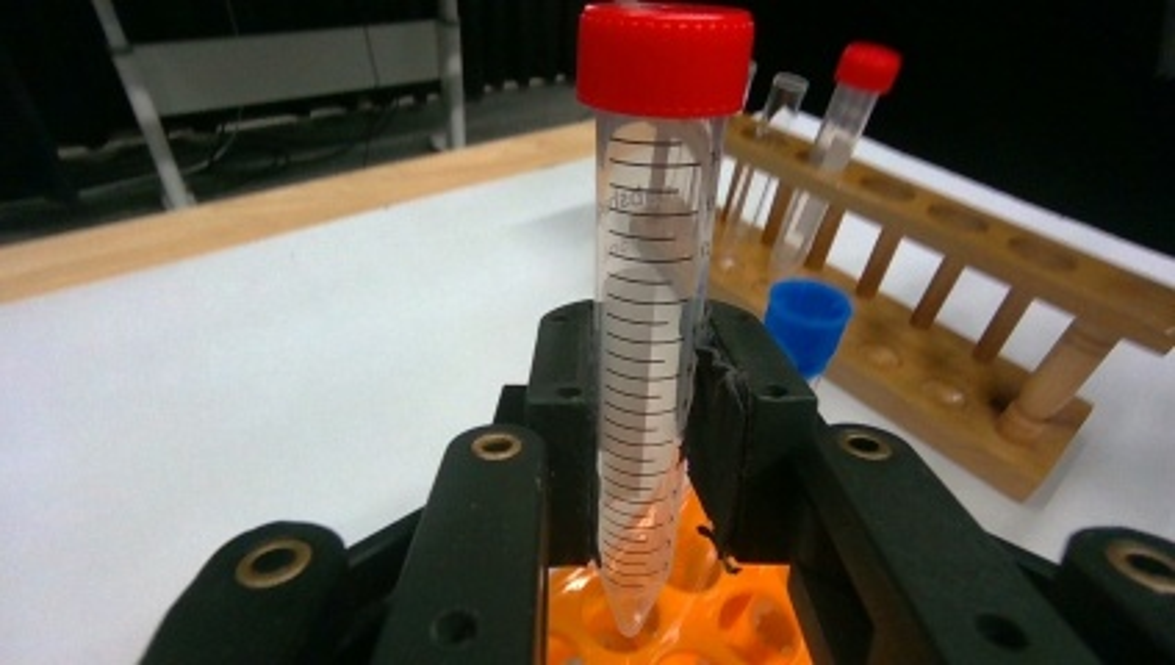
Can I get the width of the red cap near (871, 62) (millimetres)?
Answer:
20 mm
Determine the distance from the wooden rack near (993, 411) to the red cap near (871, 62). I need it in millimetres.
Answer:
150 mm
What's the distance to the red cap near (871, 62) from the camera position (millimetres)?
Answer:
220 mm
